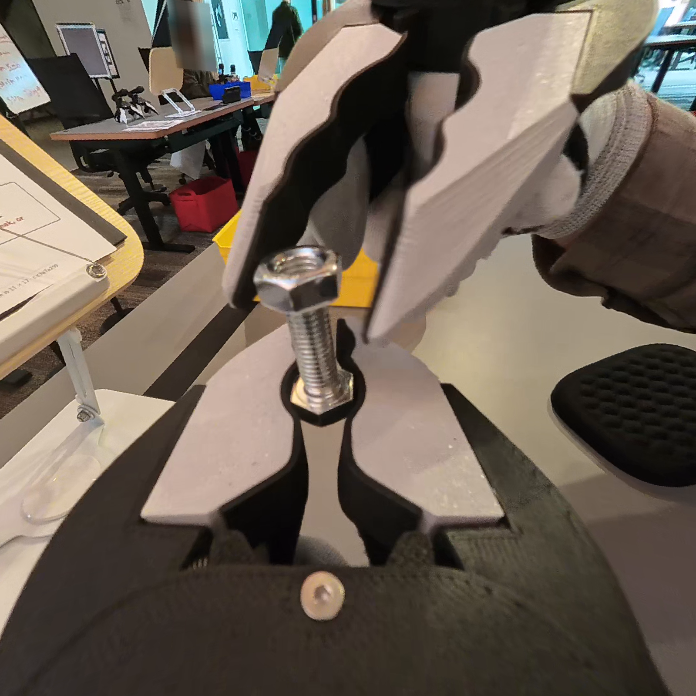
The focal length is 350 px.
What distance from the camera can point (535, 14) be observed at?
9.7 cm

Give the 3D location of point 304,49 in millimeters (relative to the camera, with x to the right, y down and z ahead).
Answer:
(-14, -92, 110)

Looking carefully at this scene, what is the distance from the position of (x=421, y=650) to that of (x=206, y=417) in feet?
0.198

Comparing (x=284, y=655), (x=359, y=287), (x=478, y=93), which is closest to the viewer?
(x=284, y=655)

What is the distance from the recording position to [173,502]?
0.204 ft

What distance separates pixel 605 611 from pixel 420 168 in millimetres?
130

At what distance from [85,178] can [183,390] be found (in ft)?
16.610

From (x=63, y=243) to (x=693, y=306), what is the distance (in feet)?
1.443

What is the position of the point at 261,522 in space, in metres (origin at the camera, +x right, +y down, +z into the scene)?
(-0.017, 0.035, 0.067)

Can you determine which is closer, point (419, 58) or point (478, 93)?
point (478, 93)

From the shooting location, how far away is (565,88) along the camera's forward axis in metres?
0.077

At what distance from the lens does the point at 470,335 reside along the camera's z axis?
1.503 feet

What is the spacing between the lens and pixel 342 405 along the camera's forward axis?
9.0cm

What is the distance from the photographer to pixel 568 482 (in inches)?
12.13

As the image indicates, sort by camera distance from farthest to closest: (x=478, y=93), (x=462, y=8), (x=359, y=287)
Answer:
(x=359, y=287) → (x=462, y=8) → (x=478, y=93)

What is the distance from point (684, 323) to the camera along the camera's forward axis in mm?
257

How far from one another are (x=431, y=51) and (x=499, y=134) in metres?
0.072

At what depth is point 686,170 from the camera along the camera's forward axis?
0.194 metres

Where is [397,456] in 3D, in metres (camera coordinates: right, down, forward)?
(0.010, 0.023, 0.074)

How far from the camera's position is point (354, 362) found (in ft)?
0.336

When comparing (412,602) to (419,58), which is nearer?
(412,602)

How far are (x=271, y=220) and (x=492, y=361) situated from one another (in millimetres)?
392

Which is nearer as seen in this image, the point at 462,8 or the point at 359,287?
the point at 462,8
